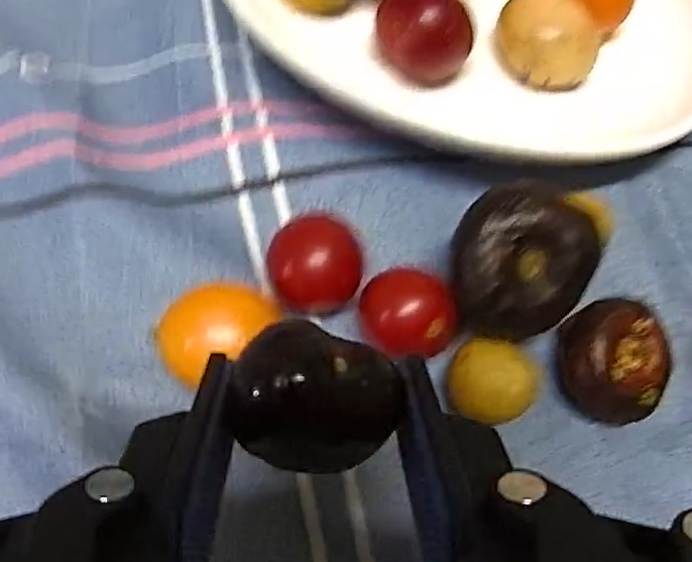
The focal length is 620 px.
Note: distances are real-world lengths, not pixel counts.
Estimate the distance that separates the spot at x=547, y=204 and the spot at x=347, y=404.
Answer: Around 0.097 m
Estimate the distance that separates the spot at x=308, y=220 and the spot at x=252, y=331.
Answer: Around 0.042 m
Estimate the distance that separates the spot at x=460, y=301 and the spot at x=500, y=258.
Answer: Around 0.017 m
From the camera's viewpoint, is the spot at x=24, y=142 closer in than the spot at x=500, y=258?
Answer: No
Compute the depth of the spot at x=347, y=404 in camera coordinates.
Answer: Around 0.106 m
